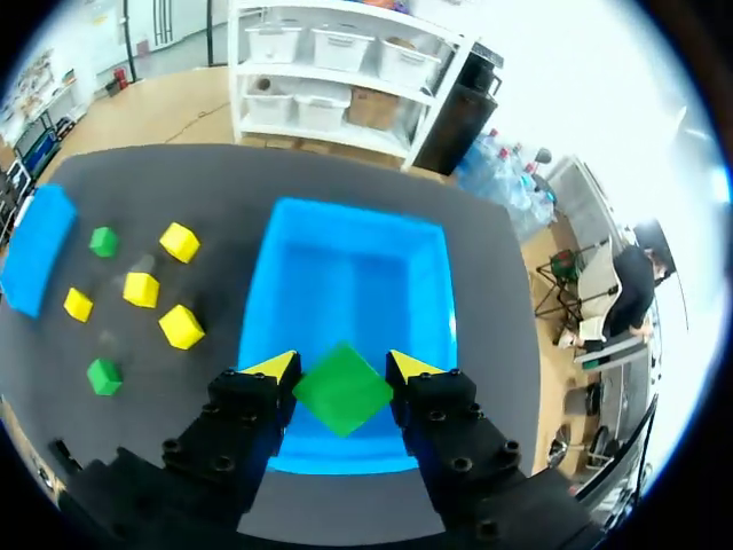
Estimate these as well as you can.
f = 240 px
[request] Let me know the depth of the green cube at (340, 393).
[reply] ~3.6 inches
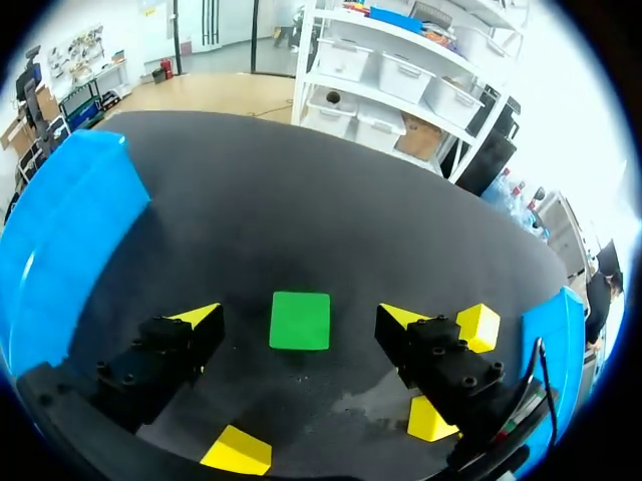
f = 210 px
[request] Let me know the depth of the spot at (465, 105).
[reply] ~29.2 inches
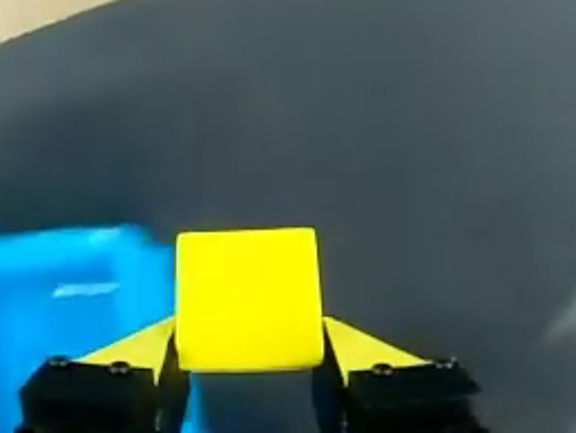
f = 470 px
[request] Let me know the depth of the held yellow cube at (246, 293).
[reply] ~4.1 inches
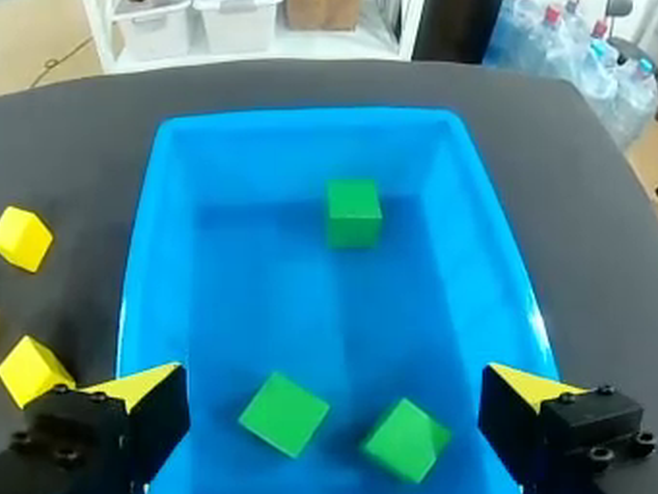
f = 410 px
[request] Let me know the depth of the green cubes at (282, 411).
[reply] ~6.5 inches
